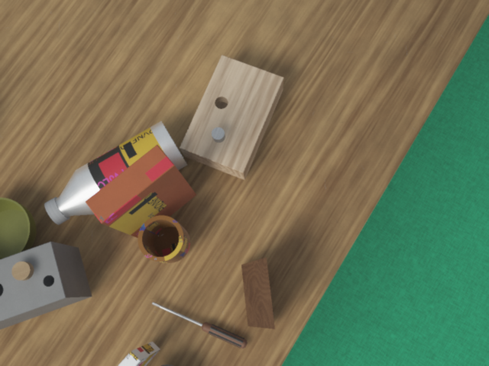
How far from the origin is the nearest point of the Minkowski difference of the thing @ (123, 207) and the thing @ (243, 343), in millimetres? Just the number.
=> 75
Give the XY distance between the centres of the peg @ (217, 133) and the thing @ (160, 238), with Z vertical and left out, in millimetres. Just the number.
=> 135
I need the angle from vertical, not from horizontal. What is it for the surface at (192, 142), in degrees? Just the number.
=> 90
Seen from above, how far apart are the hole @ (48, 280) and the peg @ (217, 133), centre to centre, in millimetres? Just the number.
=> 239
